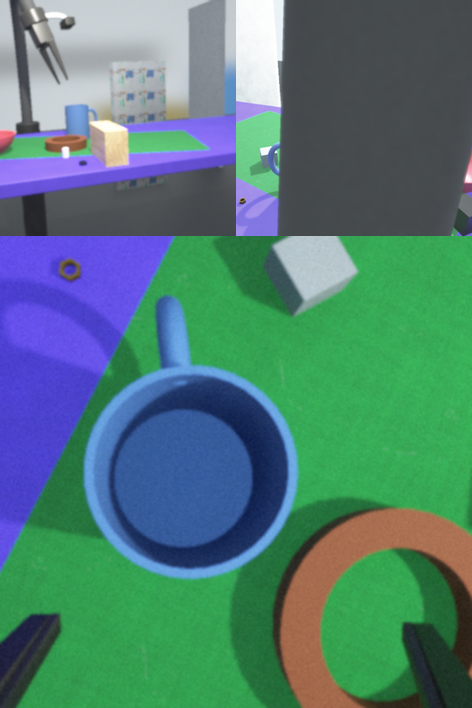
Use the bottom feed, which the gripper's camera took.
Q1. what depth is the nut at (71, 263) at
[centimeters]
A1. That's 32.6 cm.

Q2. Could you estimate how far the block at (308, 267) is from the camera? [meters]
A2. Estimated at 0.310 m.

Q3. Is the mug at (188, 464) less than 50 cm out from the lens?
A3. Yes.

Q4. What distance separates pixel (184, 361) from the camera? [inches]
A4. 9.6 in from the camera.

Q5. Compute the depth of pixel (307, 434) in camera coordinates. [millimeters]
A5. Depth: 338 mm.

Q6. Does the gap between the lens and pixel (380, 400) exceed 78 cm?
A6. No.

